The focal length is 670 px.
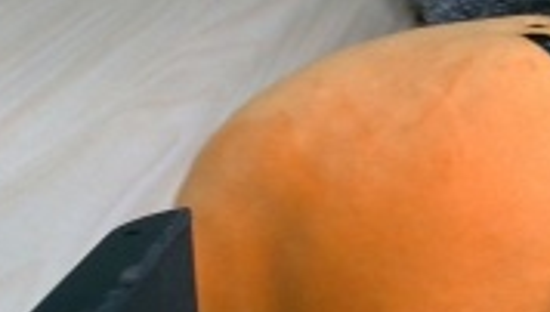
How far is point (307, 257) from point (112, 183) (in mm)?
142

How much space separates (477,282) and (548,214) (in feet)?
0.064

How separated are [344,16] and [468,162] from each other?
0.223 m

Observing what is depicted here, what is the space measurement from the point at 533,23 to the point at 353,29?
0.167m

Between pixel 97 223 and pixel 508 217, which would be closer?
pixel 508 217

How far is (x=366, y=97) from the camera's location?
0.446 feet

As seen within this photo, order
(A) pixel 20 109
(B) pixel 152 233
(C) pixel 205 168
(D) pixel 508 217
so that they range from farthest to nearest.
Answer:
1. (A) pixel 20 109
2. (C) pixel 205 168
3. (D) pixel 508 217
4. (B) pixel 152 233

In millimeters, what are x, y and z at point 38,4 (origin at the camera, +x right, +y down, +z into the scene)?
(-102, -66, 317)

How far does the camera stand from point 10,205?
0.238 metres

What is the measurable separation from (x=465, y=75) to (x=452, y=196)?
0.102 feet

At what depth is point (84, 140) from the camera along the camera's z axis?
26.1 centimetres

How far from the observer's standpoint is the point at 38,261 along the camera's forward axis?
0.731 feet

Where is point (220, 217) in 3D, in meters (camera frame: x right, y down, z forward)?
(-0.010, 0.012, 0.134)

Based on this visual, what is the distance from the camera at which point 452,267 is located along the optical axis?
111 millimetres

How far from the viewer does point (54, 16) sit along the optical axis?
0.312m

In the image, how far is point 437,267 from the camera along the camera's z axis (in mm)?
111

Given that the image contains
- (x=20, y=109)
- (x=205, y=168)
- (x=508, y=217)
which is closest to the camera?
(x=508, y=217)

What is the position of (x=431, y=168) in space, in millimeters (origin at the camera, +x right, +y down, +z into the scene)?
(28, 2, 119)

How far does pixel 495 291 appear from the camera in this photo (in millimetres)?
110

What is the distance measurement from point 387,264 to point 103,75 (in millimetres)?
202

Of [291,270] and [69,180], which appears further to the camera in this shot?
[69,180]

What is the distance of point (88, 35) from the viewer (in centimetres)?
30.5

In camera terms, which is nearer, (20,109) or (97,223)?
(97,223)
